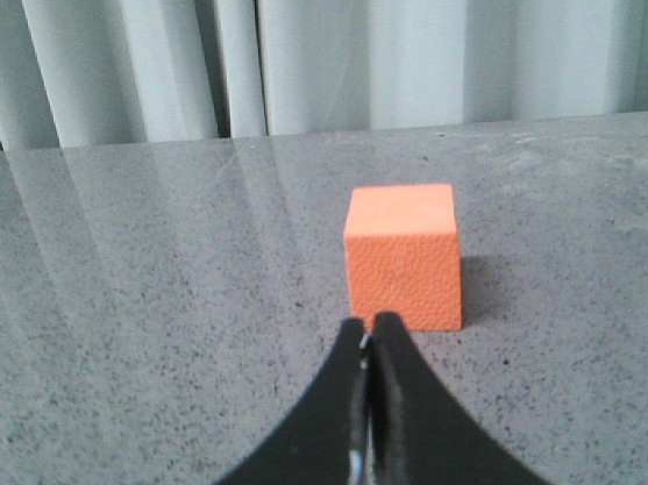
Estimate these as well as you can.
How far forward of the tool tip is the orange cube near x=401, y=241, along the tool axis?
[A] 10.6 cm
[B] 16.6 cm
B
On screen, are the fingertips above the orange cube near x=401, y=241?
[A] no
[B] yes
A
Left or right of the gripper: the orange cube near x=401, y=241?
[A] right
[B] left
A
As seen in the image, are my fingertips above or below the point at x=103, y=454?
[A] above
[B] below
A
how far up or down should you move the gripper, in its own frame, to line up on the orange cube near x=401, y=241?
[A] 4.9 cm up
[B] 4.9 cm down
B
